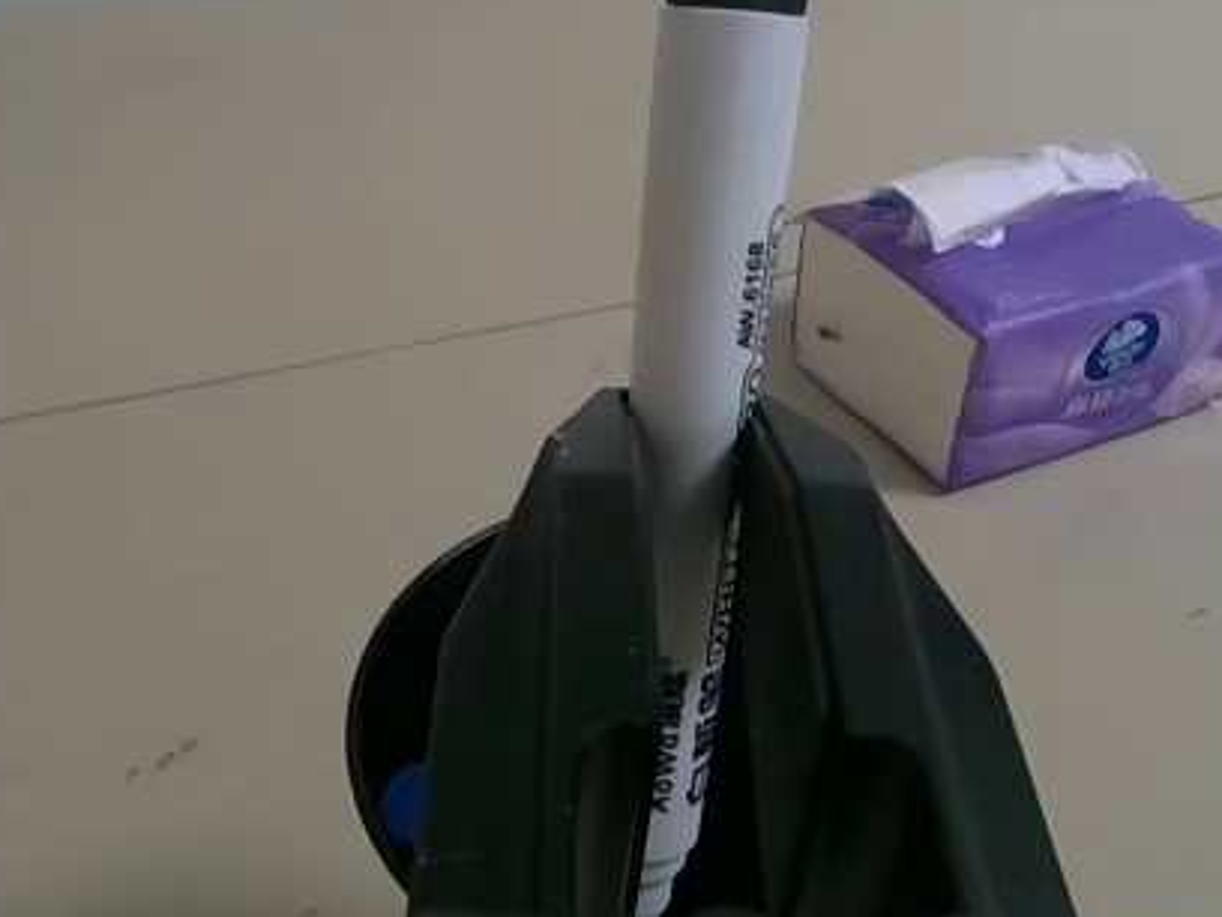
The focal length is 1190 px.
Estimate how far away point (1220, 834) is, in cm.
26.9
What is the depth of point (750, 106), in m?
0.11
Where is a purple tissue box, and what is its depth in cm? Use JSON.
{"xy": [995, 361], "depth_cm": 34.5}
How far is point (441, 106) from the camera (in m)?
0.68
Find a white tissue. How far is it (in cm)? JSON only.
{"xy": [962, 202], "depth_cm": 37.0}
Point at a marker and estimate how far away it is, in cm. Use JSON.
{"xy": [732, 52], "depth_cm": 10.6}
